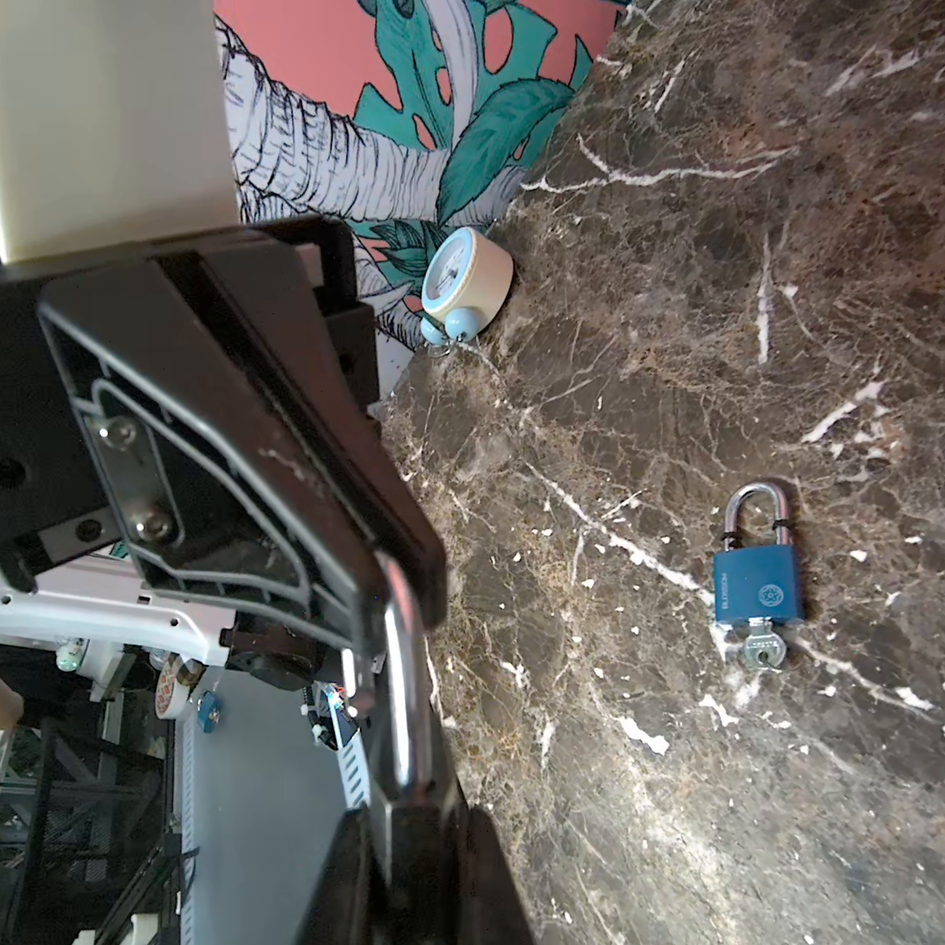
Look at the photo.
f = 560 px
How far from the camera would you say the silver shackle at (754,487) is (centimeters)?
29.9 centimeters.
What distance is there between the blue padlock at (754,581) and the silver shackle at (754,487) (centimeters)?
5.1 centimeters.
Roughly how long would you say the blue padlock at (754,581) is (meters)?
0.074 meters.
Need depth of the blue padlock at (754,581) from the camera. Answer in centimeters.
27.8 centimeters.
